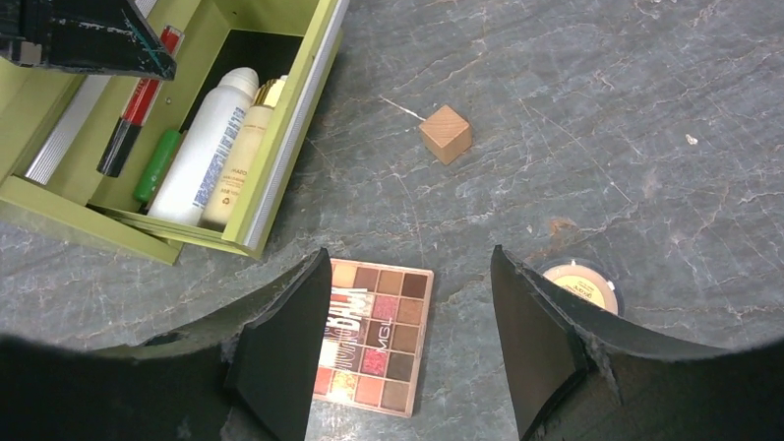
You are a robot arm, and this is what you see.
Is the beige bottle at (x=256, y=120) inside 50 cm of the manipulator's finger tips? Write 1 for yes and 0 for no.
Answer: 1
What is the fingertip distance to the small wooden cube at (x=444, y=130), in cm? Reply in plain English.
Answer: From the fingertips, the distance to the small wooden cube at (x=444, y=130) comes to 20.6 cm.
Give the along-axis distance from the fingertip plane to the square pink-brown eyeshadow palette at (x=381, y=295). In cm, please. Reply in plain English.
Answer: The forward offset of the square pink-brown eyeshadow palette at (x=381, y=295) from the gripper's fingertips along the gripper's axis is 7.0 cm.
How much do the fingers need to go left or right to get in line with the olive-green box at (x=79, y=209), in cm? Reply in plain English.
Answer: Taken left-right from the claw, the olive-green box at (x=79, y=209) is located 22.7 cm left.
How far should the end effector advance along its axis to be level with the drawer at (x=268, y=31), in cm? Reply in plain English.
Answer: For the fingertips to be even with the drawer at (x=268, y=31), the arm must advance 34.2 cm.
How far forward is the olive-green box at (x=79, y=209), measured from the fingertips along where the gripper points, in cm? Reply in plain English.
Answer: Depth-wise, along the approach, the olive-green box at (x=79, y=209) lies in front of the fingers by 10.0 cm.
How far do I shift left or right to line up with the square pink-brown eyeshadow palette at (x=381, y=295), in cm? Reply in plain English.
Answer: With respect to the gripper tips, the lateral displacement of the square pink-brown eyeshadow palette at (x=381, y=295) is 2.4 cm left.
